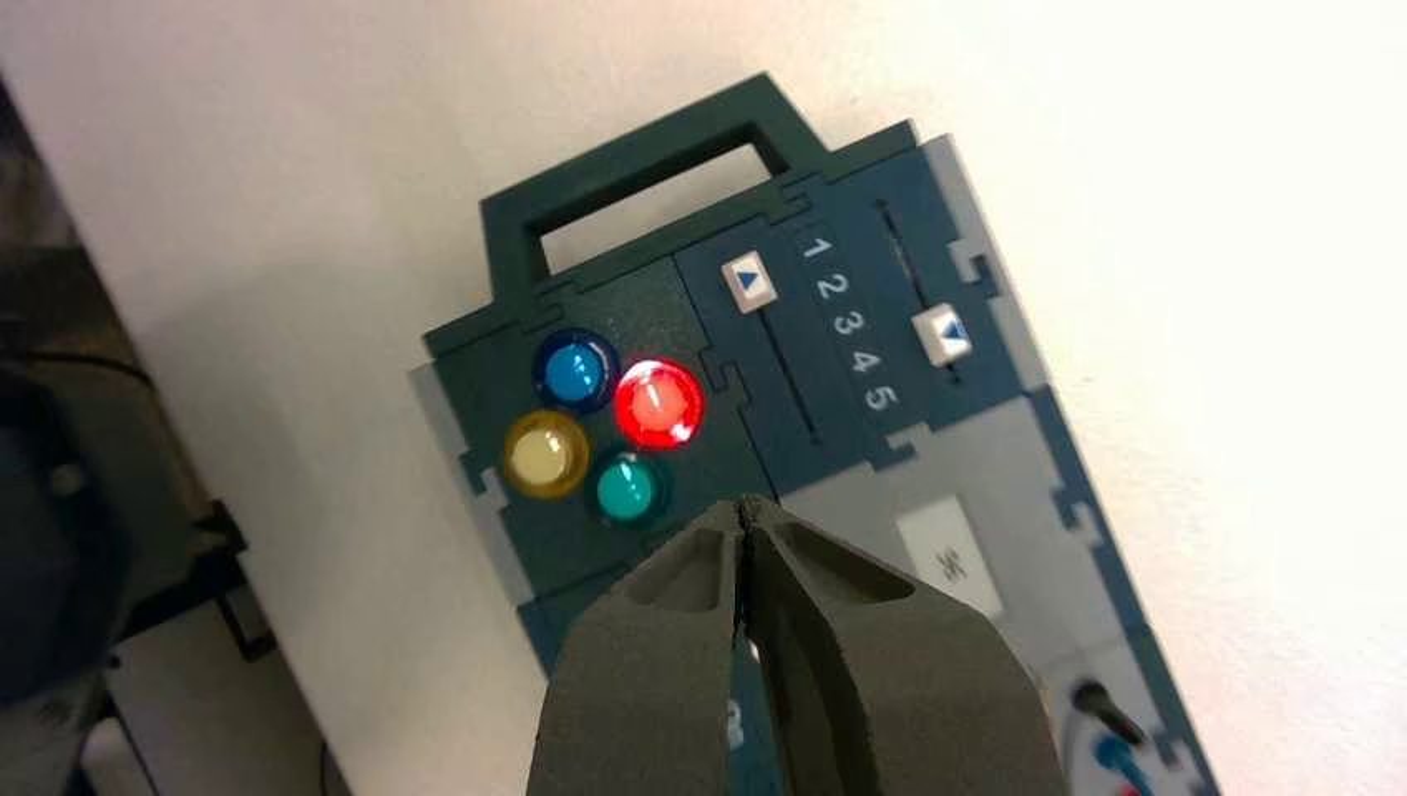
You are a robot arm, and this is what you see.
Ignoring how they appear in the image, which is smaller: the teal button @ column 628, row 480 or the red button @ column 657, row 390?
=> The teal button.
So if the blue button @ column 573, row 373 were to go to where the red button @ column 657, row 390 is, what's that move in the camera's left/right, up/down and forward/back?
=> Right: 3.1 centimetres, down: 0.6 centimetres, forward: 0.1 centimetres.
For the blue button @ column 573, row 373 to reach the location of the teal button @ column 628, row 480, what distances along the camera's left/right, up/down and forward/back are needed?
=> Right: 2.0 centimetres, down: 3.9 centimetres, forward: 0.1 centimetres.
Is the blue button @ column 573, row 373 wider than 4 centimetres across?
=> No.
